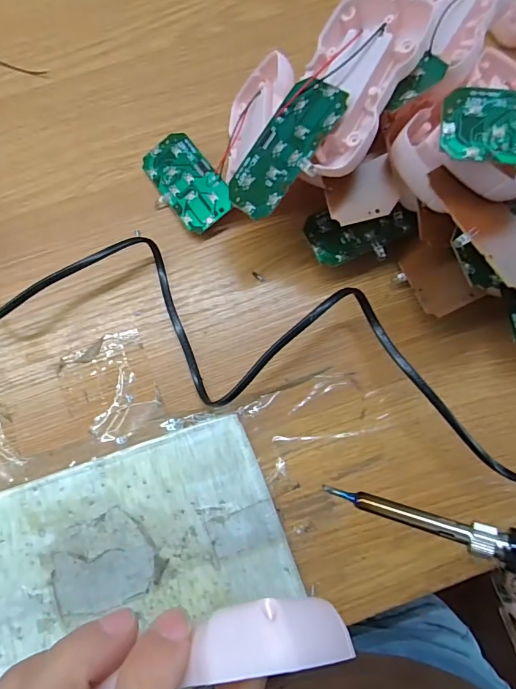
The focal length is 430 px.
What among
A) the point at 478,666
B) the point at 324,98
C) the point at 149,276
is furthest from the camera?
the point at 478,666

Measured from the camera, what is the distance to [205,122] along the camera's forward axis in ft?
1.058

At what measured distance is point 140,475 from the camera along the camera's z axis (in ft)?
0.815

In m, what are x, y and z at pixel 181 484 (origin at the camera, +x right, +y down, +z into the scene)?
(-0.047, 0.085, 0.250)

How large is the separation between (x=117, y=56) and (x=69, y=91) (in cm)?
4.5

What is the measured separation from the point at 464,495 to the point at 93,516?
225 mm

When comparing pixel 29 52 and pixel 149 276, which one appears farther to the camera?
pixel 29 52

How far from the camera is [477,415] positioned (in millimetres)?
291

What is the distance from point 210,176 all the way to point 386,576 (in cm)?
27.3

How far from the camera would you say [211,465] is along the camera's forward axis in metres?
0.255

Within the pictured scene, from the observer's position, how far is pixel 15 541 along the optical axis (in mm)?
230

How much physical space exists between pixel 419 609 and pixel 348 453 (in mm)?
196

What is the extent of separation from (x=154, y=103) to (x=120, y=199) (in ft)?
0.264

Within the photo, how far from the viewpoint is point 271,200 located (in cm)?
24.5

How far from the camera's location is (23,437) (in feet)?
0.823

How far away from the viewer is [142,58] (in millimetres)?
326

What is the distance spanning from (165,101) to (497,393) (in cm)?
30.4

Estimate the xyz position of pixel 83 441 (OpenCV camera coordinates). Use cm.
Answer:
(-10.9, 6.1, 25.3)

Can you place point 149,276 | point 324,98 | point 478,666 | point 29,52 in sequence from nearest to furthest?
point 324,98, point 149,276, point 29,52, point 478,666

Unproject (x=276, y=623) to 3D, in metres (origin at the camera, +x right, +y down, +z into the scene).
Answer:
(0.004, 0.074, 0.111)

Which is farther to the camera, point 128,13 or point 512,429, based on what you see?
point 128,13

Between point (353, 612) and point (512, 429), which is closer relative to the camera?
point (353, 612)

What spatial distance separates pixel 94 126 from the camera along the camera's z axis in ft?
1.014
